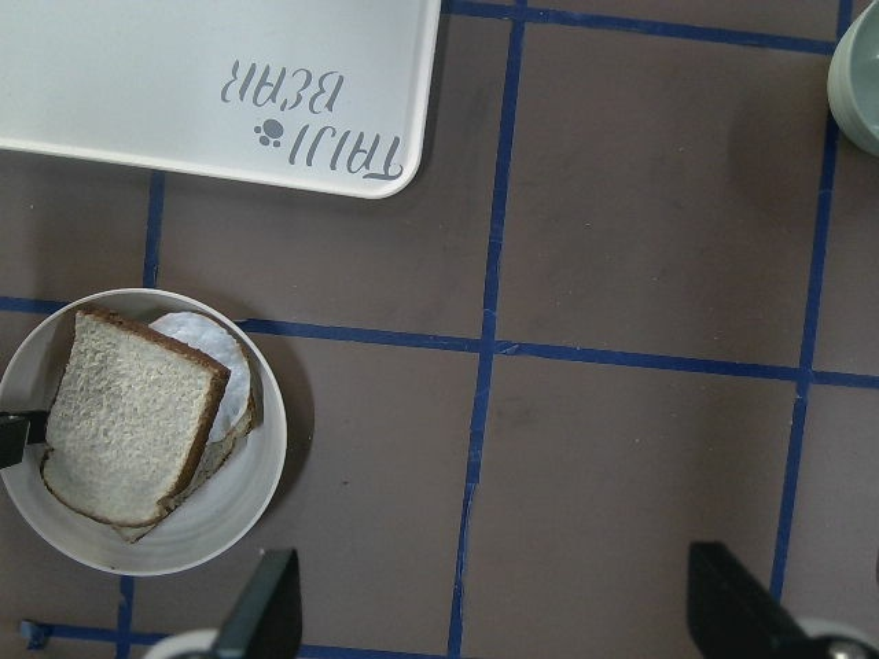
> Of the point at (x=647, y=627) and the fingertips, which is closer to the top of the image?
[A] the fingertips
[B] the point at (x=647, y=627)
[A] the fingertips
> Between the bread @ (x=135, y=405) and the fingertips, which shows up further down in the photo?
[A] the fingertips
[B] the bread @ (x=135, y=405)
[A] the fingertips
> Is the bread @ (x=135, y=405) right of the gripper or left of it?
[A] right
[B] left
[B] left
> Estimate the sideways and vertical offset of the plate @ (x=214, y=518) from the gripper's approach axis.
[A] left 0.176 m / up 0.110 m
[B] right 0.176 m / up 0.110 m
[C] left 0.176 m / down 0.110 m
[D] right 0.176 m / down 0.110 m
[C] left 0.176 m / down 0.110 m
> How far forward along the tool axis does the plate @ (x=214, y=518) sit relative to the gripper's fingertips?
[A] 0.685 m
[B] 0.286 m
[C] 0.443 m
[B] 0.286 m
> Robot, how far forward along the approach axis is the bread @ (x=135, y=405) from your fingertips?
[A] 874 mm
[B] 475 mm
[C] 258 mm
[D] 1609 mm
[C] 258 mm
